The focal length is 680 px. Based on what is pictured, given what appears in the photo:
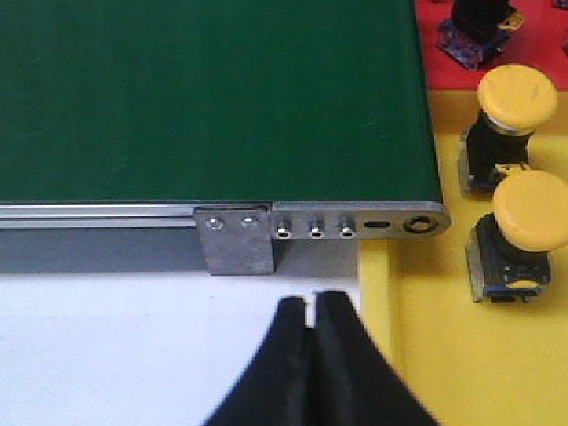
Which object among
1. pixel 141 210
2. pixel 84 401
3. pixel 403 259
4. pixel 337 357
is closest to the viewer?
pixel 337 357

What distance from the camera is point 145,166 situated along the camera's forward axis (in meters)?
0.307

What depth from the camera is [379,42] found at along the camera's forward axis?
0.342m

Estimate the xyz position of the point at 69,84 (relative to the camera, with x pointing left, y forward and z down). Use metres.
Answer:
(0.103, 0.328, -0.062)

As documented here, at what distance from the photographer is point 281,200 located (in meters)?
0.298

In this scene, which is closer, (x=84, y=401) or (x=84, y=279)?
(x=84, y=401)

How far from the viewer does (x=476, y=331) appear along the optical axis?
0.338 meters

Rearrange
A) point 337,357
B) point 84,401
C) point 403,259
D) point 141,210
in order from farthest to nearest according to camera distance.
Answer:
point 403,259
point 84,401
point 141,210
point 337,357

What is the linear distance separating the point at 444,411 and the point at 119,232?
0.189 m

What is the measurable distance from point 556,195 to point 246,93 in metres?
0.149

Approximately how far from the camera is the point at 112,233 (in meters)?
0.370

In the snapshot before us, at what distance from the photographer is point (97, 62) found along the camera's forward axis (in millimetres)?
335

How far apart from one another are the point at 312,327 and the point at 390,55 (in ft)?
0.850

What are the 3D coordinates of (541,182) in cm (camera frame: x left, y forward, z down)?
(-11.1, 29.0, -1.3)

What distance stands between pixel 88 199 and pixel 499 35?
252 millimetres

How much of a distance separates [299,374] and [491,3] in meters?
0.338

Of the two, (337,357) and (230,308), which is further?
(230,308)

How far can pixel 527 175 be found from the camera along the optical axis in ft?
0.960

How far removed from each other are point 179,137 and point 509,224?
15.1 cm

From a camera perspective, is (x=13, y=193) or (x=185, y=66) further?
(x=185, y=66)

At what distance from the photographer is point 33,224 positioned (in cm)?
30.6

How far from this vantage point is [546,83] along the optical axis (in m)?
0.319

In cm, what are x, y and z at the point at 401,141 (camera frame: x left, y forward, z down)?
(-5.5, 31.2, -3.3)
